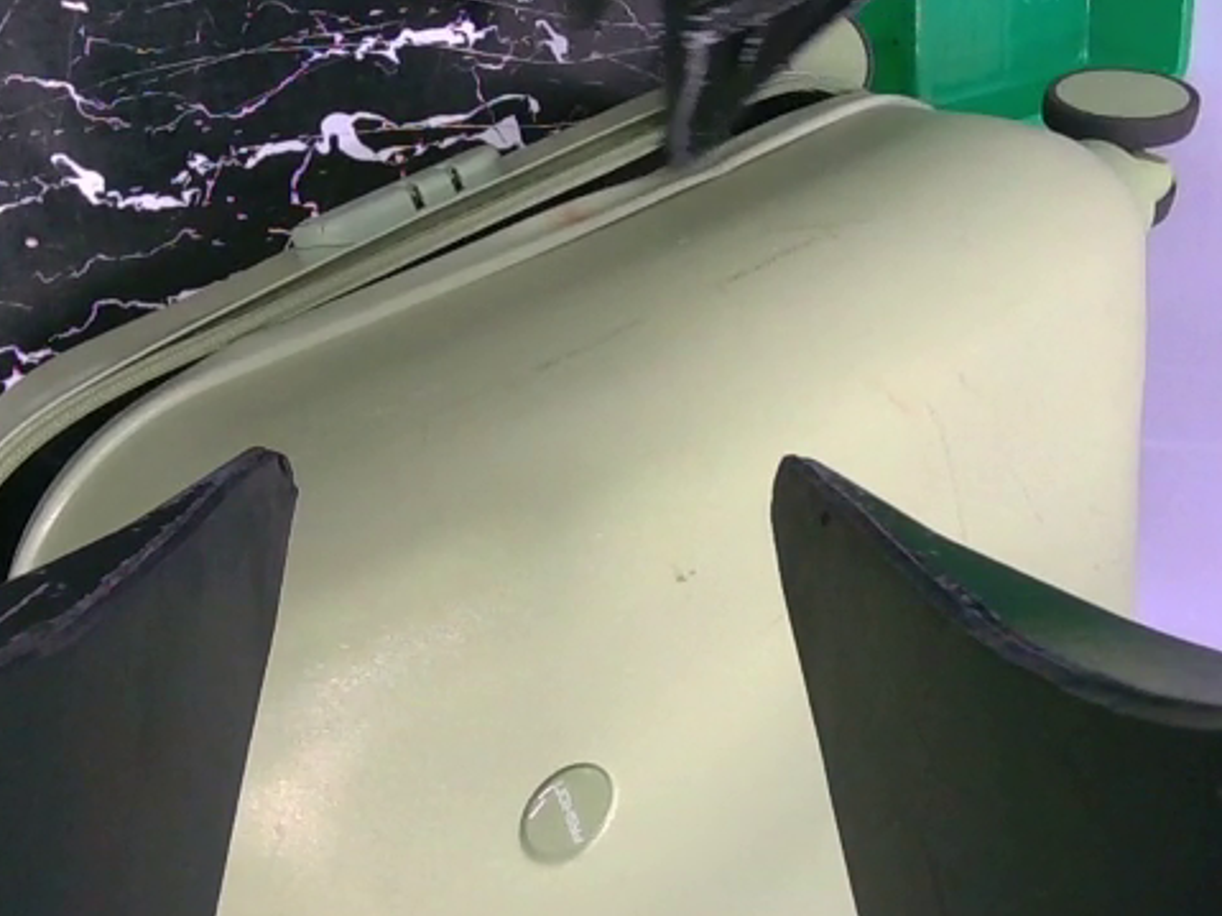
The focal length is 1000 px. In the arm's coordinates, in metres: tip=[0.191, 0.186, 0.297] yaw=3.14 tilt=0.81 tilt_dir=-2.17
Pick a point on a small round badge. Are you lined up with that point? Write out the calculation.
Small round badge: pixel (565, 812)
Where the gripper would land, going straight down: (200, 280)
Gap right in the picture ≈ 0.047 m
Gap up in the picture ≈ -0.123 m
Picture right, in the arm's axes = (cos(yaw), sin(yaw)) = (cos(3.14), sin(3.14)) = (-1.000, 0.002)
Picture up, in the arm's axes = (-sin(yaw), cos(yaw)) = (-0.002, -1.000)
Move = gap right * picture right + gap up * picture up = 0.047 * (-1.000, 0.002) + (-0.123) * (-0.002, -1.000) = (-0.047, 0.123) m
New position = tip + move = (0.191, 0.186) + (-0.047, 0.123) = (0.144, 0.309) m
Distance to move = sqrt((-0.047)^2 + 0.123^2) = 0.132 m
Lined up (within 0.02 m)? 0.132 >= 0.02, so no
